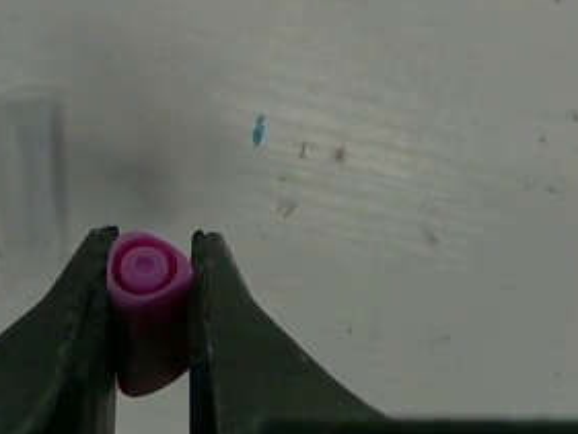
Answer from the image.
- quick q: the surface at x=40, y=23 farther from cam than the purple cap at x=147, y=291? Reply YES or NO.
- YES
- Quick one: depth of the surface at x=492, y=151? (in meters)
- The surface at x=492, y=151 sits about 0.177 metres away.
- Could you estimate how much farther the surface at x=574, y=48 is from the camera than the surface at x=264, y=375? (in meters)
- That's about 0.084 metres.
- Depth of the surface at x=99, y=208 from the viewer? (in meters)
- Roughly 0.166 metres from the viewpoint.
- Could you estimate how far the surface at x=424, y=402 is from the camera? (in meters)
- Depth: 0.207 metres.
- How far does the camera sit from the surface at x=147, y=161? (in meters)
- About 0.163 metres from the camera.
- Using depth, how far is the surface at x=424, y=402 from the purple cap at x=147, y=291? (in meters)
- I'd say 0.109 metres.
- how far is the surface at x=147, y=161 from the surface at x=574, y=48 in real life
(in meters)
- Around 0.092 metres, point to point.
